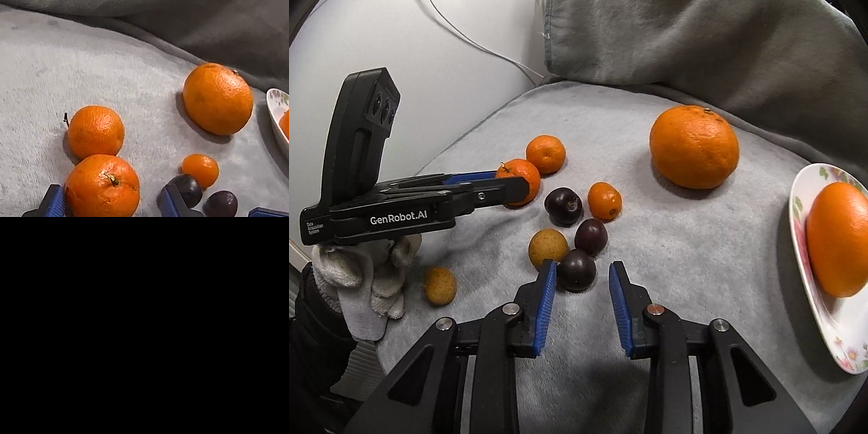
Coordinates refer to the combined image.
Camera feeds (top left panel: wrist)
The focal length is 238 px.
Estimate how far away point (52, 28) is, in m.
0.238
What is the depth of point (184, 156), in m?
0.182
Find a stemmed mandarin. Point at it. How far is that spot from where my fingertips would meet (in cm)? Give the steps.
Where the fingertips would meet: pixel (112, 190), depth ≈ 13.1 cm
Stemmed mandarin: pixel (102, 190), depth ≈ 11.0 cm
Forward = object depth - fingertip depth = 11.0 - 13.1 = -2.1 cm
Right of the fingertips ≈ -0.5 cm
Down from the fingertips ≈ -0.5 cm
Distance = sqrt(forward^2 + right^2 + down^2) = sqrt((-2.1)^2 + (-0.5)^2 + (-0.5)^2) = 2.2 cm
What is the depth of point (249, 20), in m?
0.267
